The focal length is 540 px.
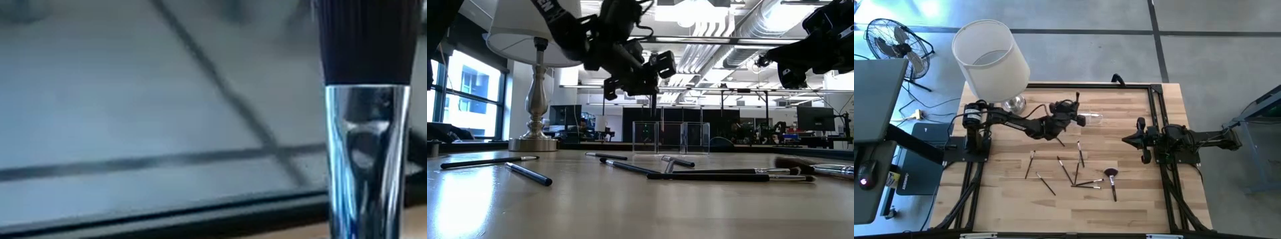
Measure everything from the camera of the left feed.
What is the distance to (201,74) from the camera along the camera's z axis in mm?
2584

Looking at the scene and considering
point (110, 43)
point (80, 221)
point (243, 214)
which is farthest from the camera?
point (110, 43)

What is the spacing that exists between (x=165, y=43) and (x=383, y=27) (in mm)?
2780

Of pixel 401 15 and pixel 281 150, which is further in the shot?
pixel 281 150

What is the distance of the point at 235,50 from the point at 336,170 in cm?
283.1

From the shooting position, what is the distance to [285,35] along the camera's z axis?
10.668 feet

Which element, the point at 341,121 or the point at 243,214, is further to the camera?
the point at 243,214

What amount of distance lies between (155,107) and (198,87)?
278 mm

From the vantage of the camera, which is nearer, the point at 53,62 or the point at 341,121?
the point at 341,121

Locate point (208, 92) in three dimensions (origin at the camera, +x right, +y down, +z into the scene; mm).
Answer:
(-12, -115, 2418)

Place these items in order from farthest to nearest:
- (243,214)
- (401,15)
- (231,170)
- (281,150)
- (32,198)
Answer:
(281,150)
(231,170)
(32,198)
(243,214)
(401,15)

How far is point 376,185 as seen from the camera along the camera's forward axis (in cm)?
9.0

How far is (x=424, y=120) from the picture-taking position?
237.2cm

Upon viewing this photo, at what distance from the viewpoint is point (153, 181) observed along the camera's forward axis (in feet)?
5.91

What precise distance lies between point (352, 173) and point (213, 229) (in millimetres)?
254

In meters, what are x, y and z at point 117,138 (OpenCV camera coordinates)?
(-0.327, 0.073, 2.000)

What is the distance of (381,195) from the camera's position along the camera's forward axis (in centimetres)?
9.0

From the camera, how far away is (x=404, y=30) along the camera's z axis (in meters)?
0.09

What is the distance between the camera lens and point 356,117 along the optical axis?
0.09m

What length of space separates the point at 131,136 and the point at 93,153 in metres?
0.17

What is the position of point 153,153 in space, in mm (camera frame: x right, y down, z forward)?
(-199, 122, 1950)

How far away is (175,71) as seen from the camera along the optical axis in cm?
255.8

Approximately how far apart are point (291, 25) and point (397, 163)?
3.42 metres
